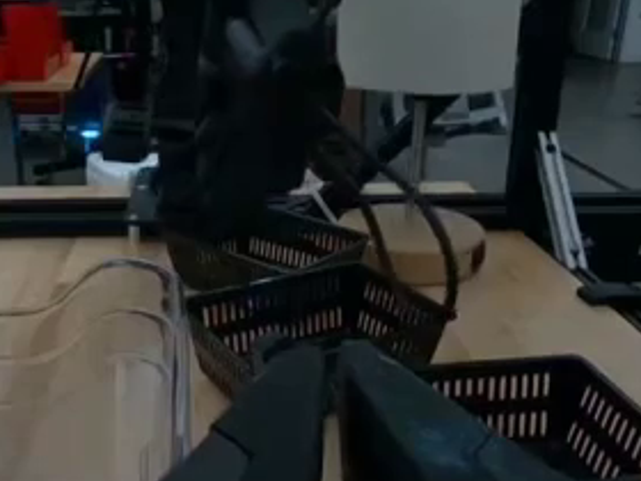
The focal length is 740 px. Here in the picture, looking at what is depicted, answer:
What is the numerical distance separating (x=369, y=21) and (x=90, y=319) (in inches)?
13.33

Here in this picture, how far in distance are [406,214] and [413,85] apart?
0.556ft

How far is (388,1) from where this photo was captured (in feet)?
2.054

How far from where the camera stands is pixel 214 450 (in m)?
0.069

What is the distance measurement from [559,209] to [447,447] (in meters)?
0.739

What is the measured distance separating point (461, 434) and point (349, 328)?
50.2 cm

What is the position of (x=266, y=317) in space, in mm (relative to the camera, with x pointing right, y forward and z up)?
(-40, 536, -56)

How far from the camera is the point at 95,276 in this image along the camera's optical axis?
0.668 metres

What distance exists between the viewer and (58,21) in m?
2.081

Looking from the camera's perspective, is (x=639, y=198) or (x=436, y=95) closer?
(x=436, y=95)

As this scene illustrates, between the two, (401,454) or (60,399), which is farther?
(60,399)

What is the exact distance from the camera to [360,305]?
0.569 metres

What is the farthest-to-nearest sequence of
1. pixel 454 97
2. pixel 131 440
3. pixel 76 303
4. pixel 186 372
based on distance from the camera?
pixel 454 97 → pixel 76 303 → pixel 186 372 → pixel 131 440

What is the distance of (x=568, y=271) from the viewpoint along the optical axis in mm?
732

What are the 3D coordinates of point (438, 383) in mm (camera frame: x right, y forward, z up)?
(67, 434, -83)

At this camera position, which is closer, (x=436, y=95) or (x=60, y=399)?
(x=60, y=399)

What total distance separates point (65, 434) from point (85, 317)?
16.1cm

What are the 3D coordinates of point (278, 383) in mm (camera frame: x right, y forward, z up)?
(-5, 87, -17)

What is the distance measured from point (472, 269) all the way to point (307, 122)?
0.339 metres

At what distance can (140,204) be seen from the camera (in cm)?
75.6

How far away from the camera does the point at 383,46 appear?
2.077 ft

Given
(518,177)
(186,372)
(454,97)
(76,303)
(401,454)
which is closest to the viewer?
(401,454)

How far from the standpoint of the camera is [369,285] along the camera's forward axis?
1.853 ft
